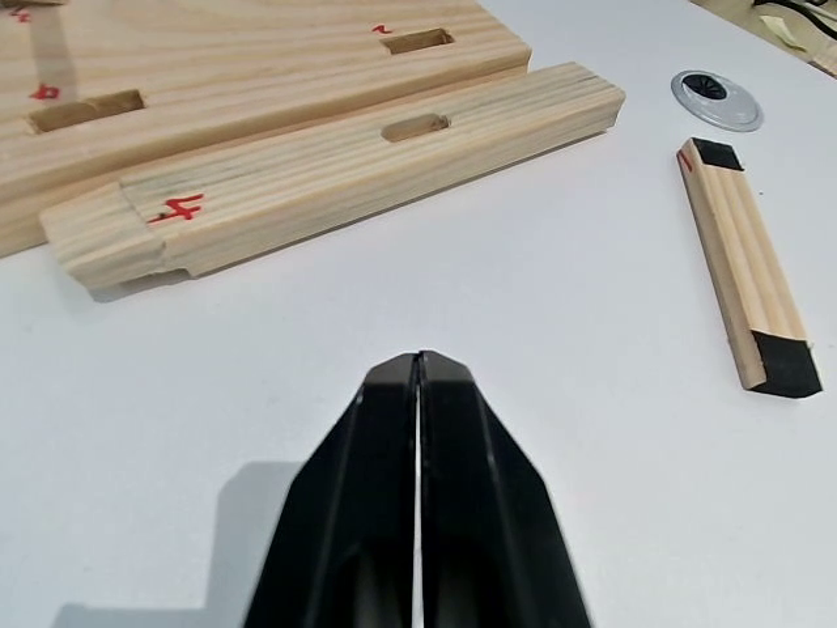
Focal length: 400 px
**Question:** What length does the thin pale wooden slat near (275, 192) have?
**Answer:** 23.4 centimetres

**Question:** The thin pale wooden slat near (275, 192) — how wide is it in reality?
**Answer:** 3.7 centimetres

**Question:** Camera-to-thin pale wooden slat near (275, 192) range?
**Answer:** 13.6 centimetres

